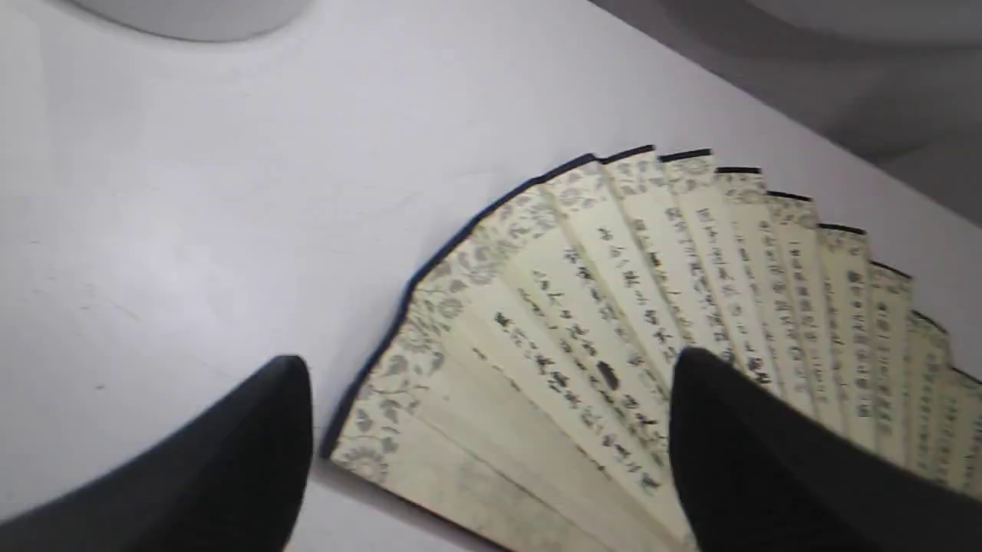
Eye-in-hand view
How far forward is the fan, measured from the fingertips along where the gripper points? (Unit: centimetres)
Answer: 24.6
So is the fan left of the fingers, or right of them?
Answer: right
